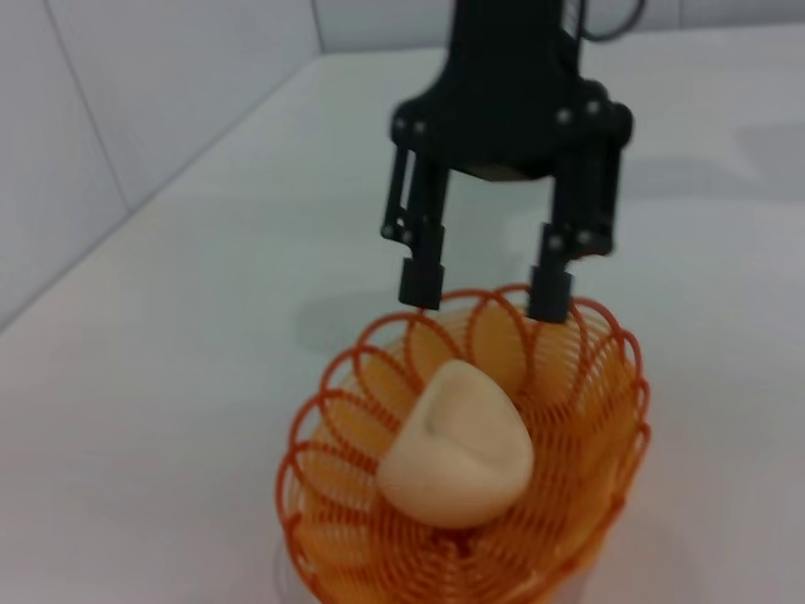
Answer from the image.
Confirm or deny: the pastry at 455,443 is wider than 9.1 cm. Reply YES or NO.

NO

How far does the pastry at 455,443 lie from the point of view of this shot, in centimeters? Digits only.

27.8

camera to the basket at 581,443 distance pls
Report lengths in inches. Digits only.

12.5

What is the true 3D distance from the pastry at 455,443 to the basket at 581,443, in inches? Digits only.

2.7

